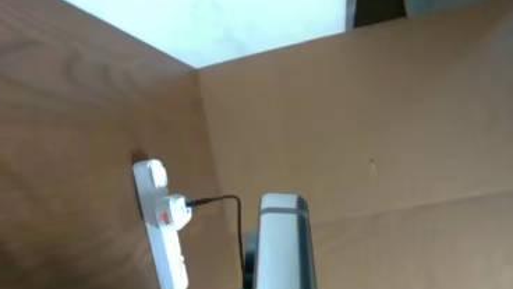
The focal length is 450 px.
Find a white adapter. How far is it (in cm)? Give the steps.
Location: (163, 208)
Edge pixels: (153, 160), (185, 288)
Span in the image = √((185 − 153)² + (288 − 160)²) = 132 px
Physical span ≈ 20.4 cm
Depth = focal length × physical span ÷ span in the image = 450 × 20.4 ÷ 132 = 69.5 cm
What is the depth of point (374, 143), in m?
1.007
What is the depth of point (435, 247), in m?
1.009
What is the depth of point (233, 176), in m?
1.079
